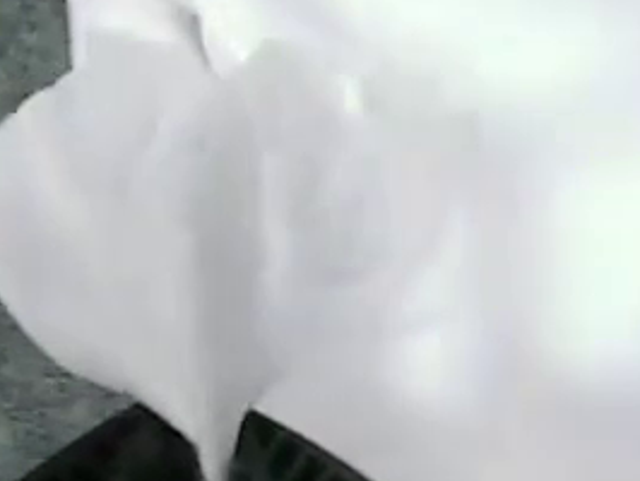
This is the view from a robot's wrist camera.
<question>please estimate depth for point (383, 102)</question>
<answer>15.8 centimeters</answer>
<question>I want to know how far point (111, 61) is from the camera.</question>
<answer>15.9 centimeters</answer>
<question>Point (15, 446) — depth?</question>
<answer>20.0 centimeters</answer>
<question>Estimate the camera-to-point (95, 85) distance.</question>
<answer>15.9 centimeters</answer>
